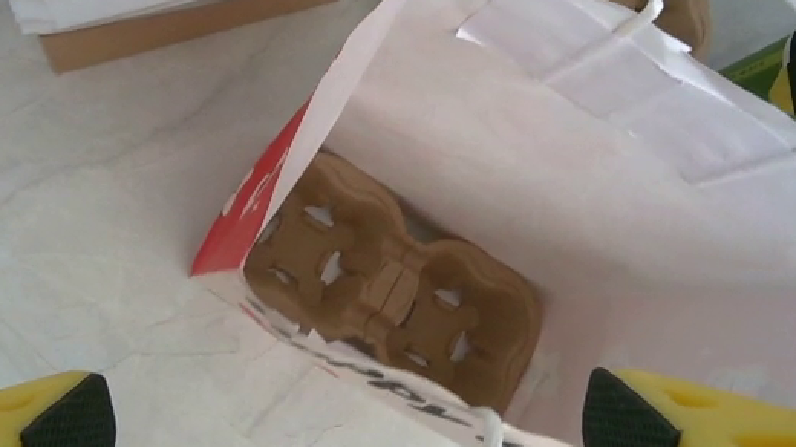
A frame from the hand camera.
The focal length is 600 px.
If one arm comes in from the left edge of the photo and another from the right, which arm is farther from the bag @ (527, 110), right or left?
left

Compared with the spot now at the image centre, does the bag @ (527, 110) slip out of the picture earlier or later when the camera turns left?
earlier

